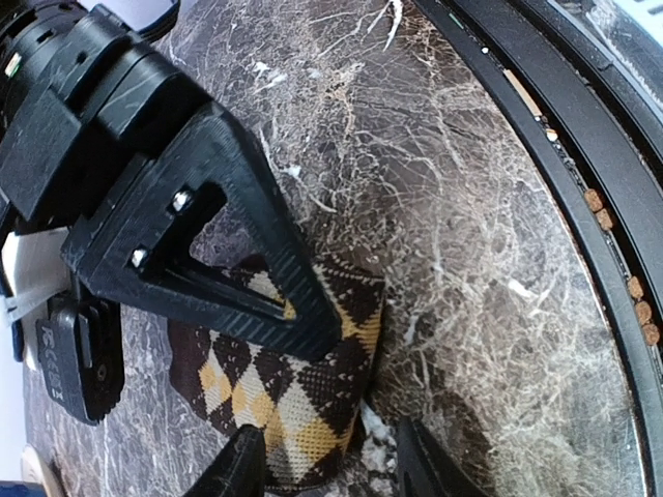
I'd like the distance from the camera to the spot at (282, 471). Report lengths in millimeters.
Maybe 102 millimeters.
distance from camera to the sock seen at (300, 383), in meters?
Around 0.111 meters.
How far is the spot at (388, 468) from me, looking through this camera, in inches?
Maybe 4.6 inches.
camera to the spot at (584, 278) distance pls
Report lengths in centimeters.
Approximately 9.9 centimeters.
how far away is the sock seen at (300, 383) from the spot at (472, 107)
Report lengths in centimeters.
Straight line: 13.0 centimeters.
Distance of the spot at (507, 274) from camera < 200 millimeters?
yes
